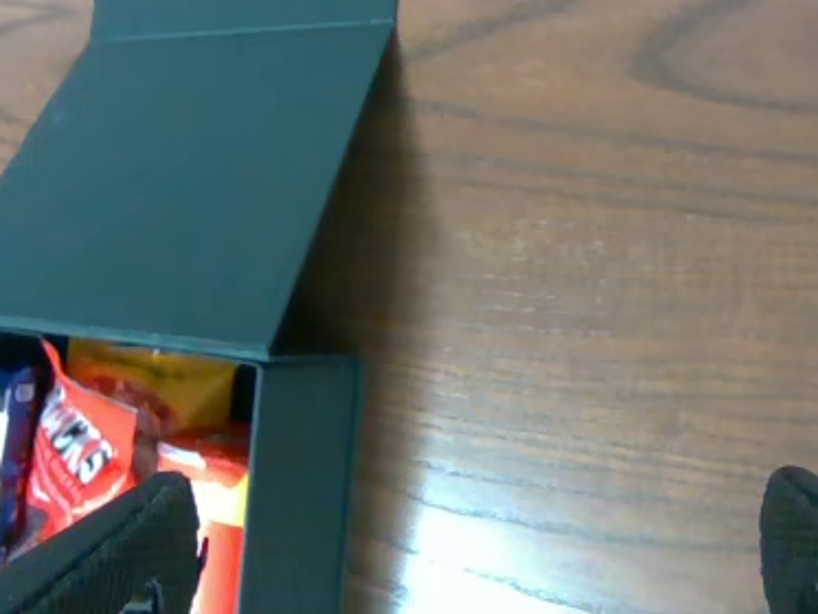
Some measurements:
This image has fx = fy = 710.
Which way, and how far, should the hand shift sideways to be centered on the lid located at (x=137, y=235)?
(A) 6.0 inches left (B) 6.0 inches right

(A) 6.0 inches left

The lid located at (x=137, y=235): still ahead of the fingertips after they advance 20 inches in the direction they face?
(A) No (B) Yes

(A) No

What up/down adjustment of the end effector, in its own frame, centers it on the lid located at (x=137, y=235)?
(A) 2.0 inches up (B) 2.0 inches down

(B) 2.0 inches down

